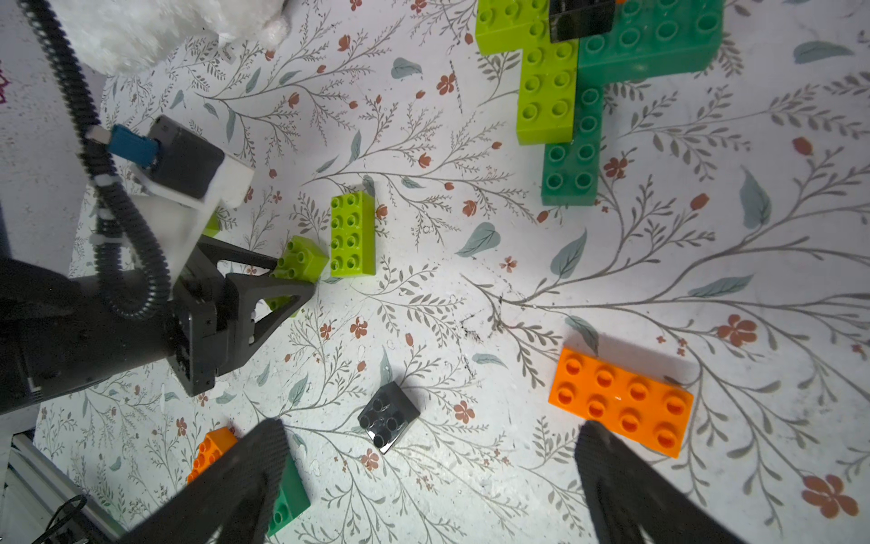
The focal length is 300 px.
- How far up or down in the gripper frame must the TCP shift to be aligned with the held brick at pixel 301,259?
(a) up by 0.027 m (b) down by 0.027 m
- b
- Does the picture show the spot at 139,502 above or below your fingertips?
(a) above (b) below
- b
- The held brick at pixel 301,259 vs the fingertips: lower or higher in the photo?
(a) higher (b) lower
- a
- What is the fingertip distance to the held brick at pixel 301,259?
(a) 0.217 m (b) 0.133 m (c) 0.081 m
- a
